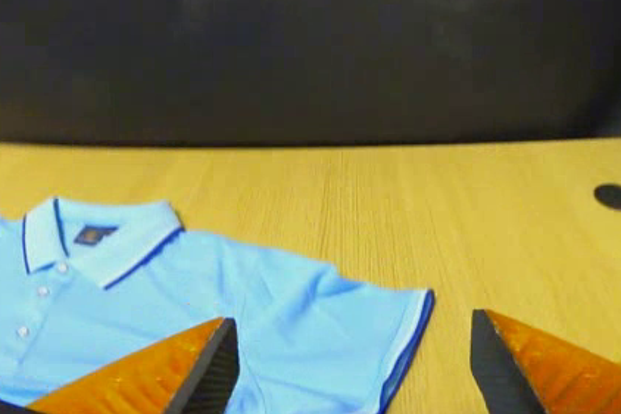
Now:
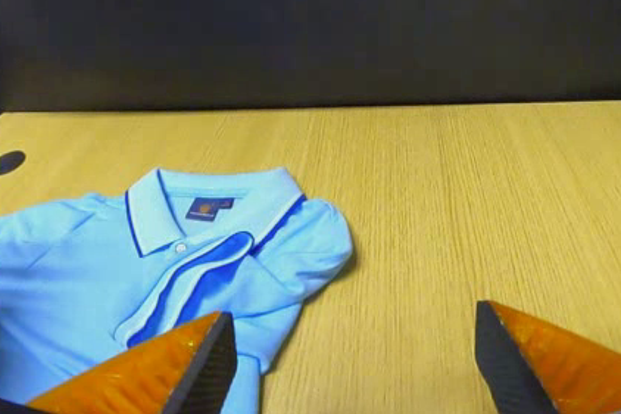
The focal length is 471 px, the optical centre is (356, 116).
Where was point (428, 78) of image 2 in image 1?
[320, 119]
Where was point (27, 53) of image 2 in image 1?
out of view
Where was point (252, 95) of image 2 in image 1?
[153, 132]
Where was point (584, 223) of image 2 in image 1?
[456, 261]
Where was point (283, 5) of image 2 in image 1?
[180, 45]
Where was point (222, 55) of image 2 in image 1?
[126, 92]
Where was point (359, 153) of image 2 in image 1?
[242, 190]
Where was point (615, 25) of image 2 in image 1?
[513, 64]
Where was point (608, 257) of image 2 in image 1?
[476, 295]
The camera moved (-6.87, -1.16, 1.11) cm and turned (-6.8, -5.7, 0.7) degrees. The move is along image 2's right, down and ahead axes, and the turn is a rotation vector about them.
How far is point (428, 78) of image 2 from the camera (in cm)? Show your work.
In image 1: (320, 119)
Lens distortion: small
With the camera's turn undone = (320, 119) rotated by (6.8, 5.7, -0.7) degrees = (367, 63)
Shift in x = 367 − 428 = -61 px
Pixels from centre = 367 − 356 = 11 px
Depth = (focal length × move right − pixels from centre × move ahead) ÷ shift = (471 × (-6.87) − 11 × 1.11) ÷ (-61) = (-3235.77 − 12.21) ÷ (-61) = -3247.98 ÷ (-61) = 53.2 cm
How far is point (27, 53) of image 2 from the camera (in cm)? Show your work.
In image 1: out of view, so can't triangulate
Depth by eye ≈ 50.2 cm
